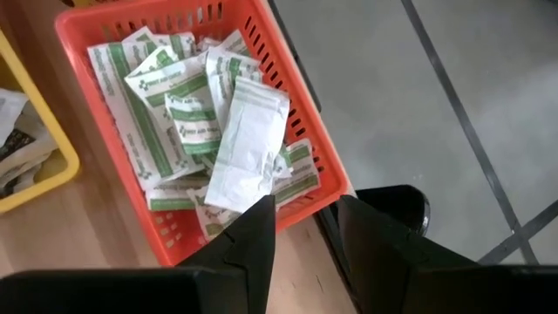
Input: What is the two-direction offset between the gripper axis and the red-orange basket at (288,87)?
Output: Move 0.8 centimeters to the left and 3.3 centimeters up.
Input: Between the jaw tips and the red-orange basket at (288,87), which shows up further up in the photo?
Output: In the photo, the red-orange basket at (288,87) appears further up.
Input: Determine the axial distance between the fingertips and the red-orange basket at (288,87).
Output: The red-orange basket at (288,87): 9.1 centimeters.
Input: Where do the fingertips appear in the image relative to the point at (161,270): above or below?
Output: In the image, the fingertips are above the point at (161,270).
